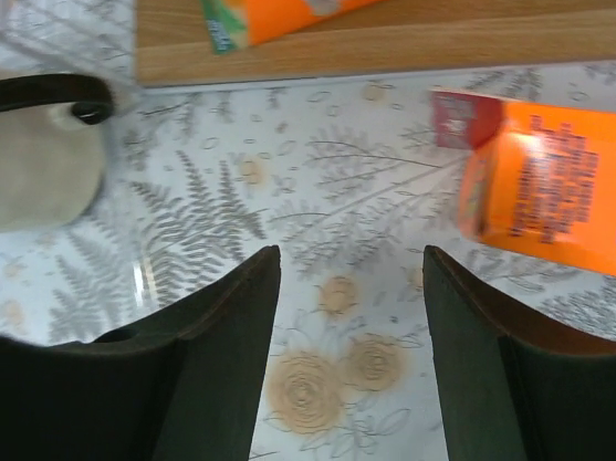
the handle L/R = left
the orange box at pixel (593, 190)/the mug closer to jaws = orange box
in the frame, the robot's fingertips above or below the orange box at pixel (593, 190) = below
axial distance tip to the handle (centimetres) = 8
